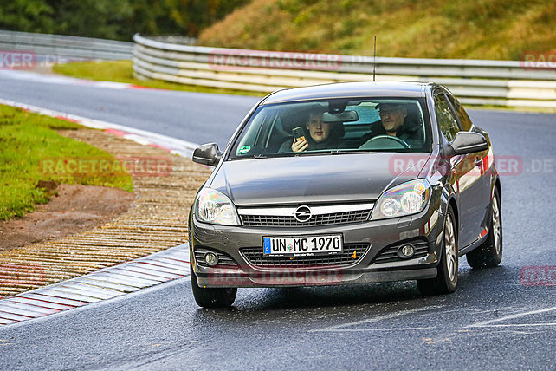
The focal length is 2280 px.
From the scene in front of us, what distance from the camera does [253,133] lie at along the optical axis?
62.7ft

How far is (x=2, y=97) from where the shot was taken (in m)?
51.8

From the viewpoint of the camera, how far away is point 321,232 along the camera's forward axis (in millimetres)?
16201

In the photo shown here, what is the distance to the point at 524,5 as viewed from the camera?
72887mm

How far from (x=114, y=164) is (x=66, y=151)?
4.99 ft

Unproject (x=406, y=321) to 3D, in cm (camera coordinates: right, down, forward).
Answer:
(88, 93, 1559)

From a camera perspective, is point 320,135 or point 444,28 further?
point 444,28

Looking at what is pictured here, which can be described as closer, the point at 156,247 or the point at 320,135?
the point at 320,135

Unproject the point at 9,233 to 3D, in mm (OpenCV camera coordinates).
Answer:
(-2886, 516, 24537)

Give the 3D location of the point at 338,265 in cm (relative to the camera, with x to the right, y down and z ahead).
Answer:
(43, 57, 1626)

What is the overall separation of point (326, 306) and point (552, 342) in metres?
3.47

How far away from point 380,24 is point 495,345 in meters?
66.0

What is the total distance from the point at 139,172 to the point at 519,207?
723 centimetres

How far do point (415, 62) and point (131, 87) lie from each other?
402 inches

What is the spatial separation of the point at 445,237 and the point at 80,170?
15.8 metres

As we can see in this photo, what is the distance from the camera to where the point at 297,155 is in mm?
18281

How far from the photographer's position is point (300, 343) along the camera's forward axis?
14592 millimetres

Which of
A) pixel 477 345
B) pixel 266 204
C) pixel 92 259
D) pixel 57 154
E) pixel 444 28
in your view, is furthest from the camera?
pixel 444 28

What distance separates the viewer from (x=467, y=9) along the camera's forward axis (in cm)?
7521

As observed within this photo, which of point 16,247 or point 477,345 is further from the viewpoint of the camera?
point 16,247

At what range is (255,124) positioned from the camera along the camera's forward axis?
63.3ft

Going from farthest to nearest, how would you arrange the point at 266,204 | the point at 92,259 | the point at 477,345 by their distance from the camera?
the point at 92,259
the point at 266,204
the point at 477,345

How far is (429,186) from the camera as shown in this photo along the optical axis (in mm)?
16805
